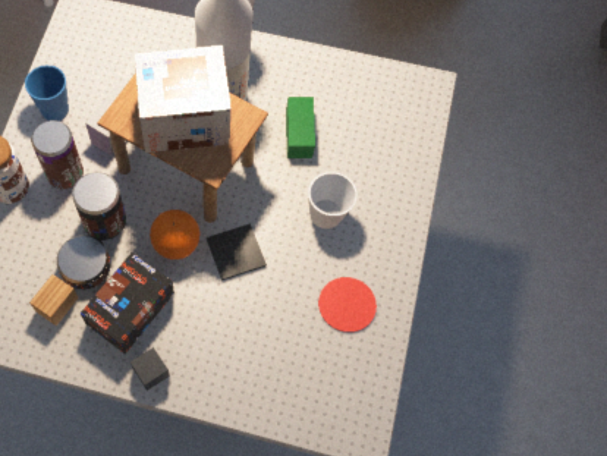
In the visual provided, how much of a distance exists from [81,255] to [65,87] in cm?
29.4

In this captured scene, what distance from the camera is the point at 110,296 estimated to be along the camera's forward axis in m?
1.12

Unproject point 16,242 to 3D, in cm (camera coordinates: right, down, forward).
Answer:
(-47.7, 2.3, 120.3)

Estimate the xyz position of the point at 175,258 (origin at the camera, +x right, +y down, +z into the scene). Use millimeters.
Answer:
(-205, 49, 1189)

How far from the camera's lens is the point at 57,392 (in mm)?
1729

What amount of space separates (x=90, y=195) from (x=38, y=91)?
27.5 centimetres

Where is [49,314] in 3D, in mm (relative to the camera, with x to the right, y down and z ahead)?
(-390, 133, 1112)

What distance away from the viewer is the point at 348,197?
1251 mm

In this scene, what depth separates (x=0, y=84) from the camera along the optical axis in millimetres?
2053

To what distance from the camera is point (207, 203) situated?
1.19 metres

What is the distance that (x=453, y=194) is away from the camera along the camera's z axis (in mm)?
2063

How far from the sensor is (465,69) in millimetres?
2229

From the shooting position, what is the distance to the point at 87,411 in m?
1.72

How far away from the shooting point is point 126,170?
126.6cm
